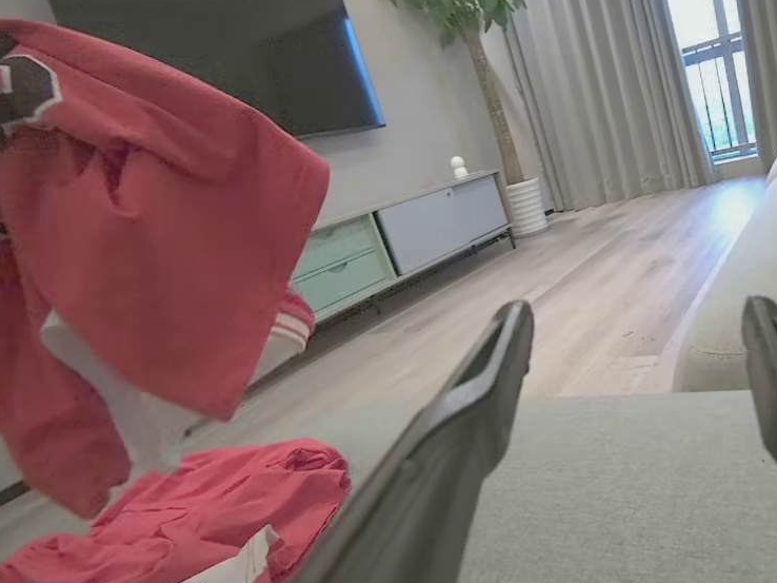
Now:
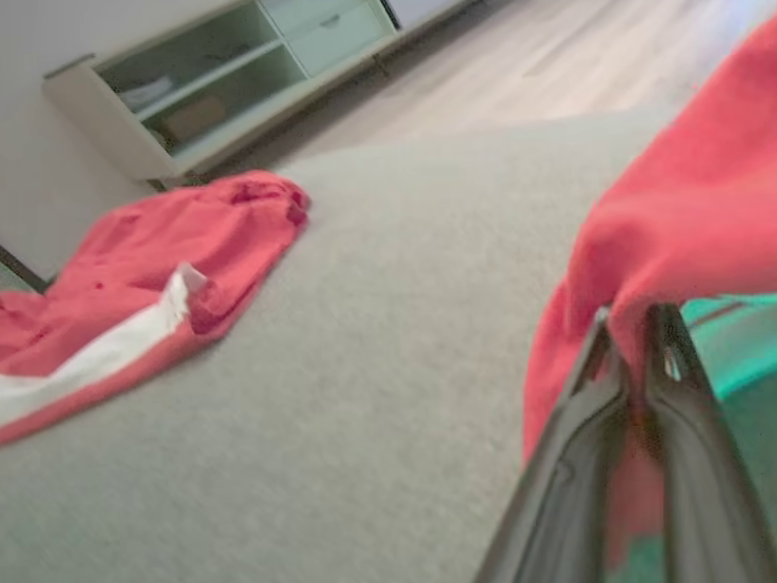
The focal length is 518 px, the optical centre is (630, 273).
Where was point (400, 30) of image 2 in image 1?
[400, 276]
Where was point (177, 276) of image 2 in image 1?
[259, 536]
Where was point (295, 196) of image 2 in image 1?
[341, 463]
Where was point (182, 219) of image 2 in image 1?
[241, 478]
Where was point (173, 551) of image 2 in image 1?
out of view
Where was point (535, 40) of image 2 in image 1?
[520, 289]
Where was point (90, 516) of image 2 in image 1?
out of view
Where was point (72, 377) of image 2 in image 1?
out of view
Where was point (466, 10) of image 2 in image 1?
[459, 257]
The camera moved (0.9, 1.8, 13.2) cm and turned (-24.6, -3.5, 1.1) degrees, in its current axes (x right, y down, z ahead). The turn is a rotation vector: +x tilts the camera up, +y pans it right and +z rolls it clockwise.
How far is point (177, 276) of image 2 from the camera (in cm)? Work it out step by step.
Same point in image 1: (259, 536)
Lens distortion: too large to triangulate
Estimated depth ≈ 25.1 cm
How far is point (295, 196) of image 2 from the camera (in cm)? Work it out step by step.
Same point in image 1: (341, 463)
Lens distortion: small
With the camera's turn undone = (341, 463) rotated by (24.6, 3.5, -1.1) degrees = (398, 235)
Disparity in x = 398 - 295 = 103 px
Pixels from centre = 398 - 630 = -232 px
Depth = (focal length × move right - pixels from centre × move ahead) / disparity = (518 × 0.9 - (-232) × 13.2) / 103 = (466.2 - (-3062.4)) / 103 = 3528.6 / 103 = 34.3 cm
